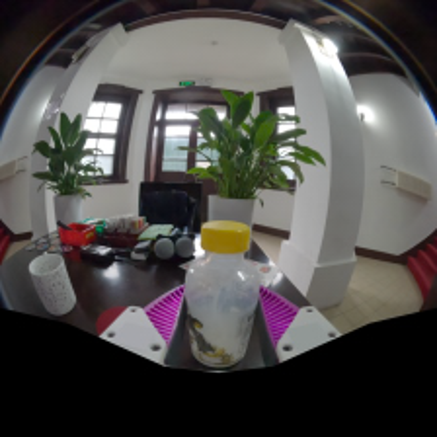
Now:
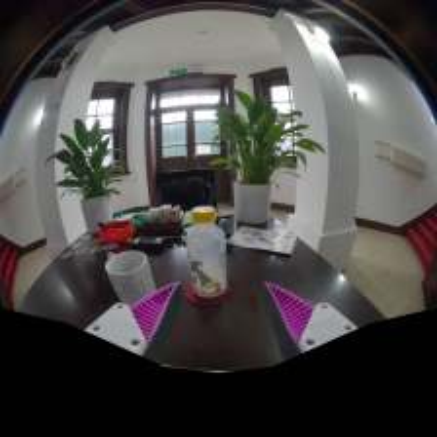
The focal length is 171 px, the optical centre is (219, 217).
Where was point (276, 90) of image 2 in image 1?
[282, 111]
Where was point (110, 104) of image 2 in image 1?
[117, 109]
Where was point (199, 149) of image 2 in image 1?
[199, 166]
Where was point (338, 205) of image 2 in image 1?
[338, 233]
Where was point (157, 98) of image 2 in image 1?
[163, 109]
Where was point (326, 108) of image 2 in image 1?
[331, 122]
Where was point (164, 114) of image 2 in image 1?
[169, 126]
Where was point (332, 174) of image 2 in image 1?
[333, 197]
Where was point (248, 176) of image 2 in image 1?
[228, 188]
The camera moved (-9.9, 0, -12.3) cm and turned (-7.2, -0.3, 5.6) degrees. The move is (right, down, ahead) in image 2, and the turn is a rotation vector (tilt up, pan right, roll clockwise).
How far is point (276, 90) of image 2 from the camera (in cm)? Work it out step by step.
Same point in image 1: (282, 111)
Lens distortion: too large to triangulate
Depth ≈ 270.0 cm
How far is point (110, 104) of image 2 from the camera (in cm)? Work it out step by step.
Same point in image 1: (117, 109)
Lens distortion: too large to triangulate
Depth ≈ 245.1 cm
